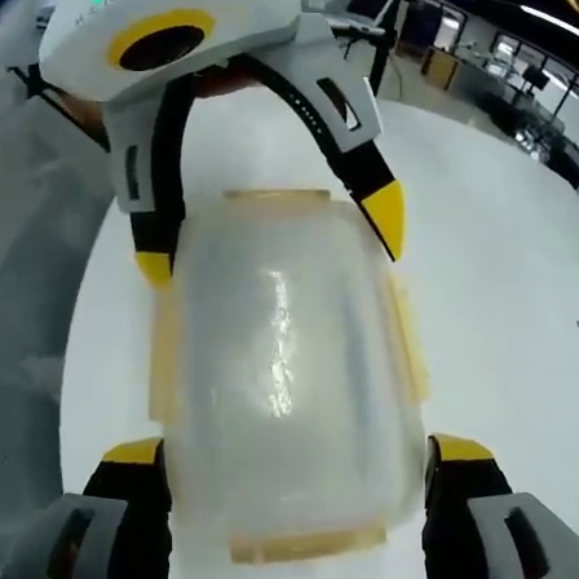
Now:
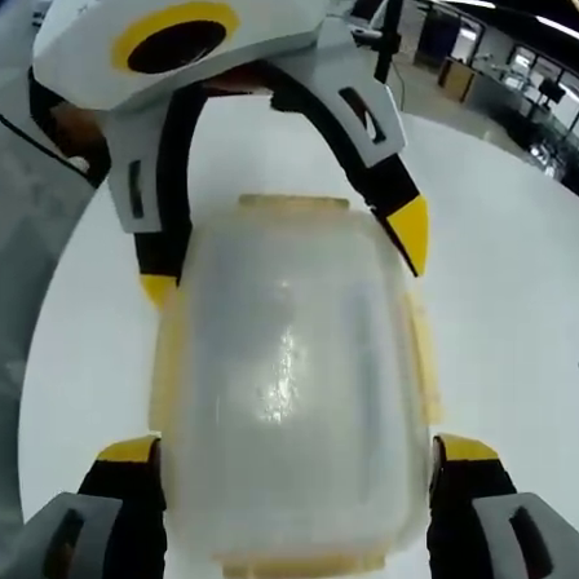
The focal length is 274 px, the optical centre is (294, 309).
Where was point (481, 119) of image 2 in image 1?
[466, 106]
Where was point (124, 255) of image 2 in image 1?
hidden
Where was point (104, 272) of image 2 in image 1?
hidden
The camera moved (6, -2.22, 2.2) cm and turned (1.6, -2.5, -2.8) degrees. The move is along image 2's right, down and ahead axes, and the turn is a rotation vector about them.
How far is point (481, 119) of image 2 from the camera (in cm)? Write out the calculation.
Match in image 1: (466, 106)
Lens distortion: too large to triangulate
Depth by eye ≈ 254.0 cm
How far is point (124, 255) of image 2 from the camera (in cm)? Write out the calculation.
Match in image 1: hidden, so can't triangulate
Depth by eye ≈ 20.5 cm
